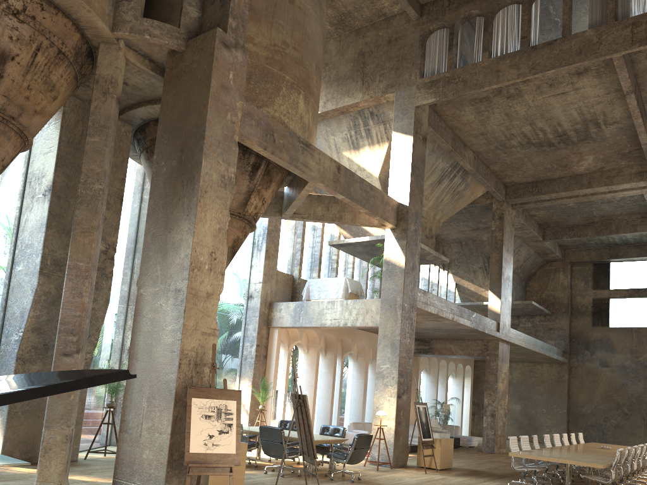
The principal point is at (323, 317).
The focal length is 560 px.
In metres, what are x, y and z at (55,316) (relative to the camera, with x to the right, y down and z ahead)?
(-4.58, -0.03, 9.50)

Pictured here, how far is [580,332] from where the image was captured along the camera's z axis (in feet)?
86.6

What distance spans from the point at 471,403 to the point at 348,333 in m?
11.5

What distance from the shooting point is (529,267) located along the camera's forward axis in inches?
1057

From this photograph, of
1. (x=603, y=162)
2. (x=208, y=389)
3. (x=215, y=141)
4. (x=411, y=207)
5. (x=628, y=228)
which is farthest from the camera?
(x=628, y=228)

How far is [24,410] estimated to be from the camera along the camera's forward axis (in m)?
9.27

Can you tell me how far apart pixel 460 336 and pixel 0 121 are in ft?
49.2

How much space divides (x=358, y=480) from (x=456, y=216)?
555 inches

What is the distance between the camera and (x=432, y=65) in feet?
46.0

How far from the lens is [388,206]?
13217 millimetres

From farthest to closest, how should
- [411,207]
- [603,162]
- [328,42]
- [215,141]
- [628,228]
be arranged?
[628,228] > [603,162] > [328,42] > [411,207] > [215,141]

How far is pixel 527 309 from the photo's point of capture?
84.8 ft

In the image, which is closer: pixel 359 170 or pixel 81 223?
pixel 81 223

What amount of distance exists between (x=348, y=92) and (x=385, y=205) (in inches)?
162

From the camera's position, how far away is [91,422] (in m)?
38.7

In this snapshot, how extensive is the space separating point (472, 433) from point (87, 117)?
2391cm

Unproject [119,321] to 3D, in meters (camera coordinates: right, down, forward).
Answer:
(-14.14, 0.25, 38.42)

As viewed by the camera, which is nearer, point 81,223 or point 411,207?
point 81,223

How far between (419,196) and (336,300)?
3.69m

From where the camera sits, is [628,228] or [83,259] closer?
[83,259]

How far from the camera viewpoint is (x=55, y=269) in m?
9.40

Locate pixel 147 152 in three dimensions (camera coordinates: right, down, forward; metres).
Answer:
(-3.40, -3.19, 10.72)

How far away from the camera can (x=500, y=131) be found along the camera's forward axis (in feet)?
52.1
